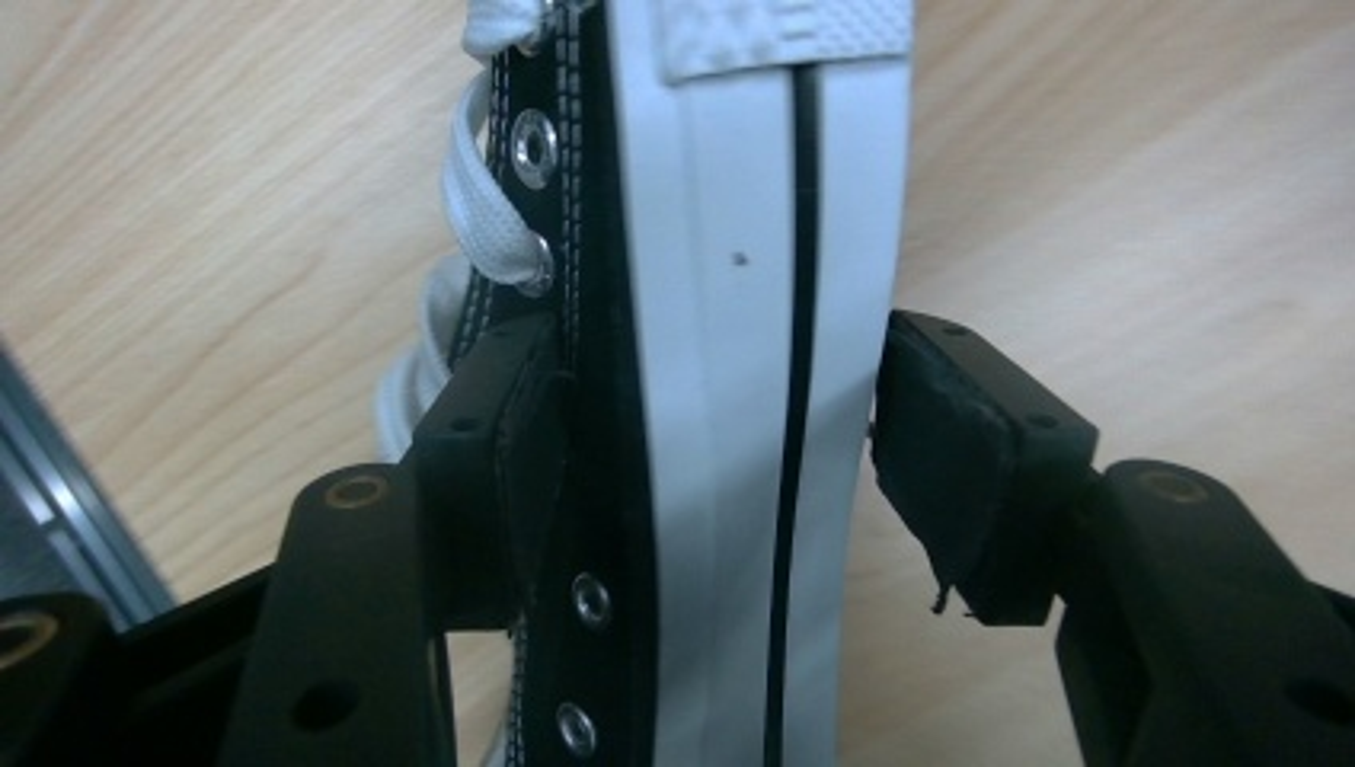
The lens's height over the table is seventeen centimetres.
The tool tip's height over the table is six centimetres.
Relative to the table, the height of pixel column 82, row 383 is zero centimetres.
